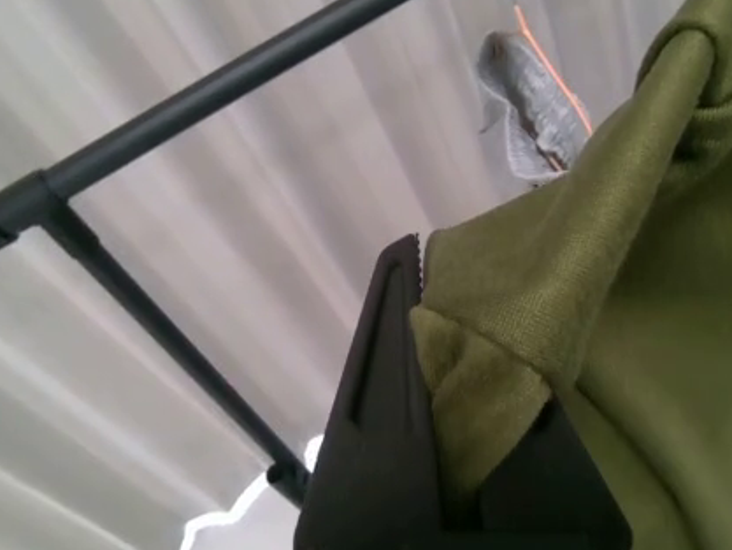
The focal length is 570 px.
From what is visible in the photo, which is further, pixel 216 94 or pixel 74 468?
pixel 74 468

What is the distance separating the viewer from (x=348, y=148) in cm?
112.1

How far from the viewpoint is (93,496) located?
1.334 meters

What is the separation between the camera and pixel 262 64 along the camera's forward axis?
1.287 ft

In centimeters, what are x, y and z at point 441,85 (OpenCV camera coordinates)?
(15.1, -37.8, 112.4)

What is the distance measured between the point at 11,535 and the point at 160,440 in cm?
38.5

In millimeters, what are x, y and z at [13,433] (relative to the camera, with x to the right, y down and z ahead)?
(-728, 326, 1175)

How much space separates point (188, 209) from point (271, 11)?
1.255ft

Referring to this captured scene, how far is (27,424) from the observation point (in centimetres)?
117.9

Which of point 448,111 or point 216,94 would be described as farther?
point 448,111

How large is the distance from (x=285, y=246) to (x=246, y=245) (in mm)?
81

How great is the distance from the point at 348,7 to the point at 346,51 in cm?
65.3

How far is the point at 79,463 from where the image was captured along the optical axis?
127.8 centimetres

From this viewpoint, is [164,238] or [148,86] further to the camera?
[164,238]

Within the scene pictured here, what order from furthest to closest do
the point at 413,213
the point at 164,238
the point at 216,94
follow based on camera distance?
the point at 413,213 → the point at 164,238 → the point at 216,94

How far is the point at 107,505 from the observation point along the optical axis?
1.365 m

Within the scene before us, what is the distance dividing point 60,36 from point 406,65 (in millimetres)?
582

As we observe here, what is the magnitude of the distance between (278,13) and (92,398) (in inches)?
33.83

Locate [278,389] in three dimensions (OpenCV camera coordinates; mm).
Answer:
(-212, 278, 1387)

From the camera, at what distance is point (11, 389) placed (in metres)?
1.129

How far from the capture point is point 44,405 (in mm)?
1175

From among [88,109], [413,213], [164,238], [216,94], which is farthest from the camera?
[413,213]

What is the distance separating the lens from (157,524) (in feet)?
4.814
